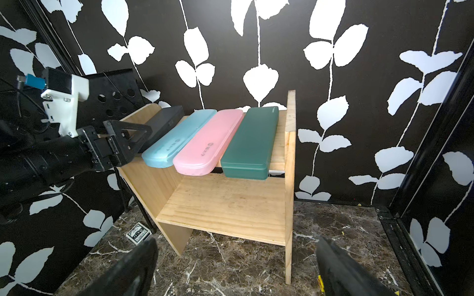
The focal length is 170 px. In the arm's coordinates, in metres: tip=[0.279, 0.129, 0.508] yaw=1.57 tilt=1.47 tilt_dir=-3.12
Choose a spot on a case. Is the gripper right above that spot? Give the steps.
Case: pixel (246, 158)
Going straight down, the gripper lands: below the image
Gap right in the image ~ 0.006 m
Gap up in the image ~ 0.144 m
Image right, in the arm's axes = (cos(yaw), sin(yaw)) = (cos(1.57), sin(1.57)) = (0.001, 1.000)
Image up, in the arm's axes = (-sin(yaw), cos(yaw)) = (-1.000, 0.001)
Move = gap right * image right + gap up * image up = 0.006 * (0.001, 1.000) + 0.144 * (-1.000, 0.001) = (-0.144, 0.006) m
New position = tip + move = (0.279, 0.129) + (-0.144, 0.006) = (0.135, 0.135) m
Distance to move = sqrt((-0.144)**2 + 0.006**2) = 0.144 m
Lined up (within 0.02 m)? 0.144 >= 0.02, so no
